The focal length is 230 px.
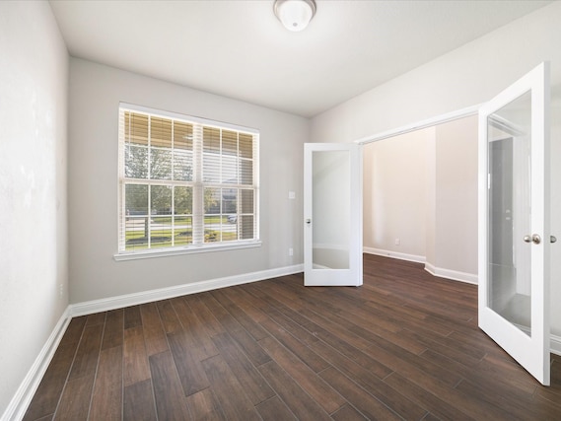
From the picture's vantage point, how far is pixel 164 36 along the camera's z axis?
90.1 inches

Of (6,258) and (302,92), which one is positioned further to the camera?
(302,92)

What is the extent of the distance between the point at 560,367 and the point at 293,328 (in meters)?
2.02

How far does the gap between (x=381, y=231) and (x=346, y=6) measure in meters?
4.78

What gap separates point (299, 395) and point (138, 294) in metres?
2.35

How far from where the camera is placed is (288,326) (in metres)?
2.30

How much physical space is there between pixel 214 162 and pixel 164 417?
286 centimetres

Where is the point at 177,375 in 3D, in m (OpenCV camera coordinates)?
(-0.71, 1.16, 1.69)

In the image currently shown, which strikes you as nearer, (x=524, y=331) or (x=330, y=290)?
(x=524, y=331)

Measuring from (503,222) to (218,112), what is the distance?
3.59 metres

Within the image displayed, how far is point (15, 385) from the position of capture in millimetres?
1415

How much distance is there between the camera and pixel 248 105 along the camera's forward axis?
3.72 metres

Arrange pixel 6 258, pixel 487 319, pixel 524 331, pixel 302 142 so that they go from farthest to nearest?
pixel 302 142, pixel 487 319, pixel 524 331, pixel 6 258

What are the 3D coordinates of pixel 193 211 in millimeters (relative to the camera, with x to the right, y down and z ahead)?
(-1203, 14, 3357)

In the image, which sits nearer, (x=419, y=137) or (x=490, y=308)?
(x=490, y=308)

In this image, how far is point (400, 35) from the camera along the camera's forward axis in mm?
2165

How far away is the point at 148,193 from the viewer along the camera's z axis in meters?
3.04

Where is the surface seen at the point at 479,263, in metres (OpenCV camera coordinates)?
(1.90, 0.51, 2.12)

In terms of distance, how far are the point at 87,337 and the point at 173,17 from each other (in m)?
2.91

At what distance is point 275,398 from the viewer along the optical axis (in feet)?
4.71

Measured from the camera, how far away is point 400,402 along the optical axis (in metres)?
1.35

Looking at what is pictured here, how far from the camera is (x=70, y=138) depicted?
2610mm

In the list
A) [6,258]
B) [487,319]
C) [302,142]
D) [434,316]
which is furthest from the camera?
[302,142]
